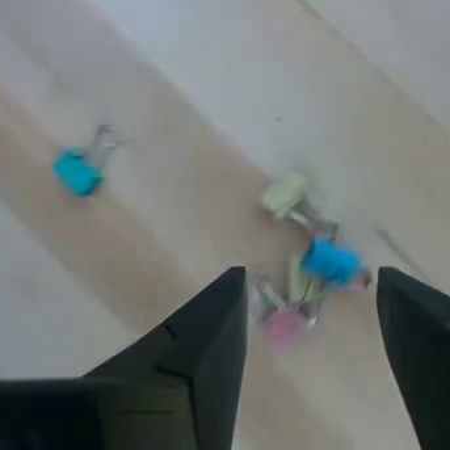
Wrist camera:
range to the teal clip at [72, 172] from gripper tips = 9.6 centimetres
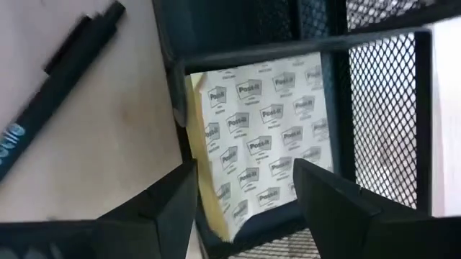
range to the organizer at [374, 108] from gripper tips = 10.4 centimetres
